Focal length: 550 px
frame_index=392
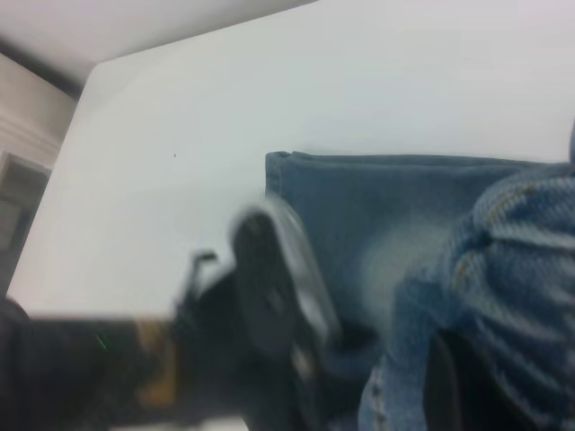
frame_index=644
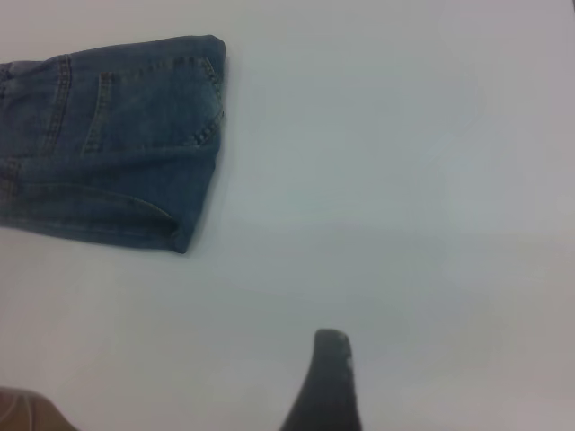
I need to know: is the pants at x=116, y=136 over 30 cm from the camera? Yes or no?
yes

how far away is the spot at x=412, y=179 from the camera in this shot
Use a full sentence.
The estimated depth of the spot at x=412, y=179 from the camera is 50.3 cm.

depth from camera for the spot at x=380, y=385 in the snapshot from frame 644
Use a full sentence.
The estimated depth of the spot at x=380, y=385 in the snapshot from frame 644 from the camera is 41.4 cm.

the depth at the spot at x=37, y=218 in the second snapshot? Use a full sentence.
The camera sees the spot at x=37, y=218 in the second snapshot at a depth of 51.7 cm.

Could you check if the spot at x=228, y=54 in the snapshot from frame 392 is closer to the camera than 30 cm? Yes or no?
no

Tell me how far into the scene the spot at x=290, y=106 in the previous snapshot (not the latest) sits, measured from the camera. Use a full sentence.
The spot at x=290, y=106 in the previous snapshot (not the latest) appears at a camera distance of 55.7 cm.

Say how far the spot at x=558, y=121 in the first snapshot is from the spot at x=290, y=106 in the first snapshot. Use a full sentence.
distance from the spot at x=558, y=121 in the first snapshot to the spot at x=290, y=106 in the first snapshot is roughly 26.5 cm

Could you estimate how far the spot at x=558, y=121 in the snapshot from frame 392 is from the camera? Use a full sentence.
The image puts the spot at x=558, y=121 in the snapshot from frame 392 at a depth of 36.3 cm.

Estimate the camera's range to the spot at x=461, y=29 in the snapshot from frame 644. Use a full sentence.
The distance from the camera to the spot at x=461, y=29 in the snapshot from frame 644 comes out to 59.9 cm.

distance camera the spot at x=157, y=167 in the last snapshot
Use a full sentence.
The camera sees the spot at x=157, y=167 in the last snapshot at a depth of 52.9 cm.

